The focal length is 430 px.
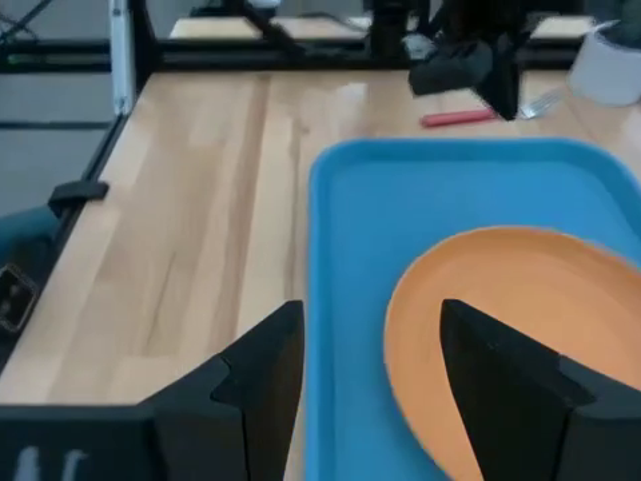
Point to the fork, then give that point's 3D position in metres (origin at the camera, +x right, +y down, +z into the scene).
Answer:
[458,119], at (0.173, -0.151, 0.538)

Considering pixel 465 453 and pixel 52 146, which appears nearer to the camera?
pixel 465 453

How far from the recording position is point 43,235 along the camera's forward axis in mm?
415

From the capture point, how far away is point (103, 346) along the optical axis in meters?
0.350

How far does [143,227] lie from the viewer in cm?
43.4

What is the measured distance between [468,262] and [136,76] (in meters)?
0.505

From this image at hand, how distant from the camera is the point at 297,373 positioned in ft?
0.303

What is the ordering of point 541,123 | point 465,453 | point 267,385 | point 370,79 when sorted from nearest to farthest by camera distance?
point 267,385
point 465,453
point 541,123
point 370,79

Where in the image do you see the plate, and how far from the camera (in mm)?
(541, 321), 355 mm

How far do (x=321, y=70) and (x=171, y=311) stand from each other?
42.1 cm

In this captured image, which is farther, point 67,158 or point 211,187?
point 67,158

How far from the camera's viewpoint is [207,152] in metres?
0.509

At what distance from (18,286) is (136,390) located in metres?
0.135

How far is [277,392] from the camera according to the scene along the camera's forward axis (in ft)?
0.247

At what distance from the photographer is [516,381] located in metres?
0.069

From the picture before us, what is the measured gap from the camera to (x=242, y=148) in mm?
513

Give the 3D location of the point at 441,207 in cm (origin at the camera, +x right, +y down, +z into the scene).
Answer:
(12.5, -3.4, 44.5)

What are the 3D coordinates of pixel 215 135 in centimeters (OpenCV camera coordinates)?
(-12.7, -12.7, 53.0)

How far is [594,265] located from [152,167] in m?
0.461
